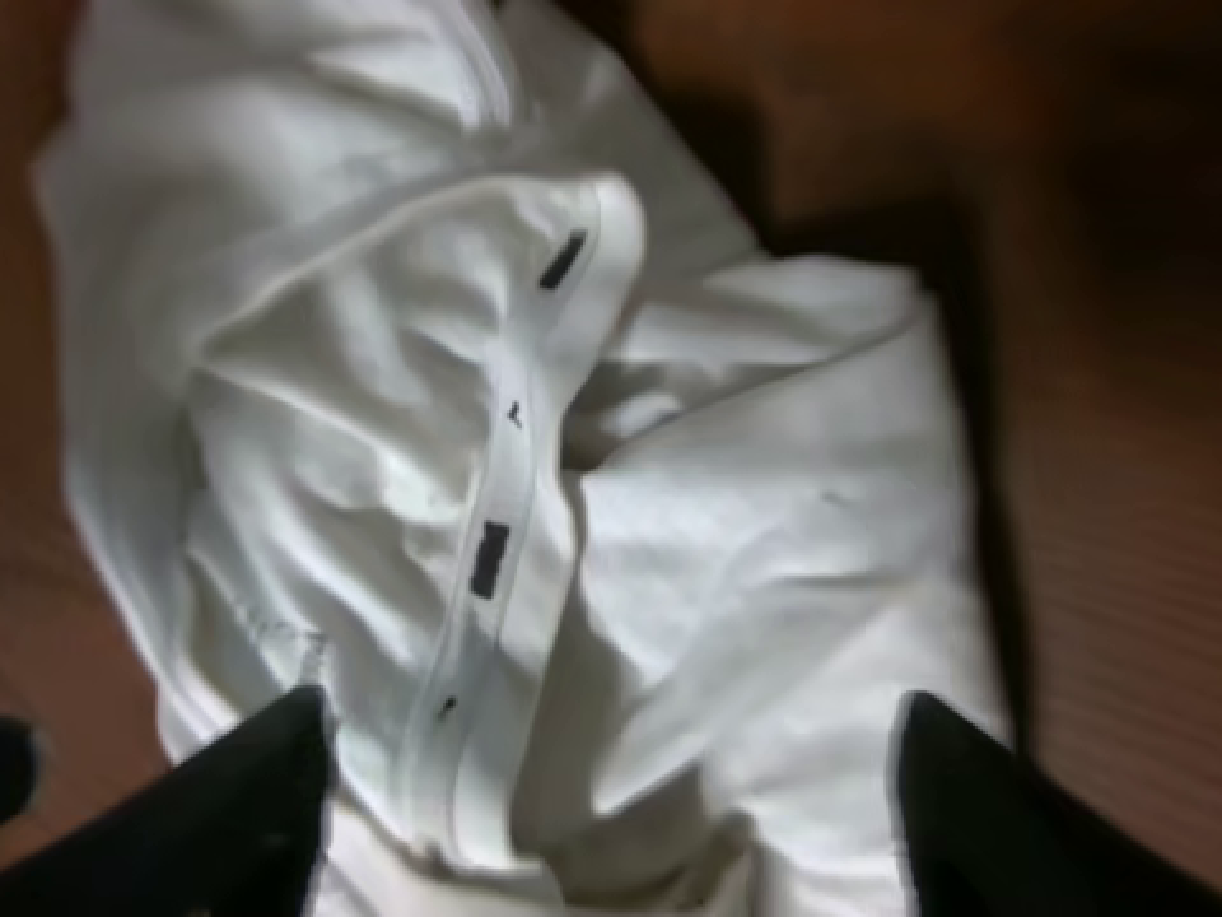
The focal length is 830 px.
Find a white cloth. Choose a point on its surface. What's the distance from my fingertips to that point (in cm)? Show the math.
Where the fingertips would meet: pixel (612, 758), depth ≈ 9.5 cm
White cloth: pixel (515, 480), depth ≈ 15.0 cm
Forward = object depth − fingertip depth = 15.0 − 9.5 = 5.5 cm
Right of the fingertips ≈ -1.8 cm
Down from the fingertips ≈ -3.0 cm
Total distance = √(forward² + right² + down²) = √(5.5² + (-1.8)² + (-3.0)²) = 6.5 cm
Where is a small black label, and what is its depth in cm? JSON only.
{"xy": [495, 543], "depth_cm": 15.1}
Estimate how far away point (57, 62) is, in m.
0.231
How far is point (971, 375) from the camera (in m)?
0.154
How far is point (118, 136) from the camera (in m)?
0.173
